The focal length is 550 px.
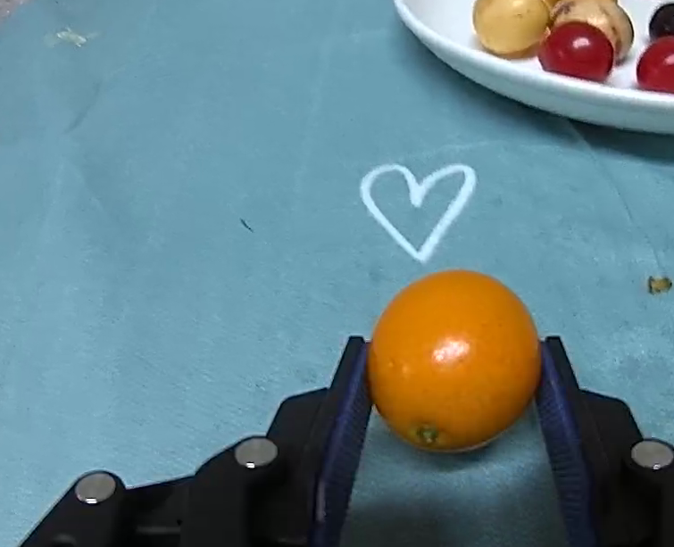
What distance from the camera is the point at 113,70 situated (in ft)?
1.041

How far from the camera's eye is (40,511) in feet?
0.474

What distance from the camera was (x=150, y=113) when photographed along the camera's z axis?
0.272 m

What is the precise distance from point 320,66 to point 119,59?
15.2 centimetres

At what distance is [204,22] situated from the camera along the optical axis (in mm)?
339

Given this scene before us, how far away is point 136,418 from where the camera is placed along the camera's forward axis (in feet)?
0.531

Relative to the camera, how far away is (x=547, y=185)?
0.621 feet

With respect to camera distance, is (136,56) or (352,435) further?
(136,56)

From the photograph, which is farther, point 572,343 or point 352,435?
point 572,343

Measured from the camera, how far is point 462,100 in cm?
23.2

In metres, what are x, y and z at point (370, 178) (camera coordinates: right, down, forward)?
(0.012, -0.036, 0.210)

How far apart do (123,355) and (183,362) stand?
2.4 cm

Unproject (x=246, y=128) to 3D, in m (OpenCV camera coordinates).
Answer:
(-0.043, -0.066, 0.247)

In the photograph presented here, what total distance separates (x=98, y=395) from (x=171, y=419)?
0.031 meters

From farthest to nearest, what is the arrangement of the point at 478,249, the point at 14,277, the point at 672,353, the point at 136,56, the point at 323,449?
the point at 136,56 → the point at 14,277 → the point at 478,249 → the point at 672,353 → the point at 323,449

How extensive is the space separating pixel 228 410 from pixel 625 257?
13.4cm

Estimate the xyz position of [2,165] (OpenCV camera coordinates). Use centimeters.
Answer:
(-19.7, -5.4, 27.0)

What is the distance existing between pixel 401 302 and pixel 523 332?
26 mm

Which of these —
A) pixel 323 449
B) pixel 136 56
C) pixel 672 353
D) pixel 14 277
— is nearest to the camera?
pixel 323 449

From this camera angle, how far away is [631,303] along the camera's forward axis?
0.150 metres

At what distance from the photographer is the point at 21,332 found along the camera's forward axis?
7.53 inches

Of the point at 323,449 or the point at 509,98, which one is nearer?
the point at 323,449

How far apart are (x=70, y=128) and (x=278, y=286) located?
183 millimetres
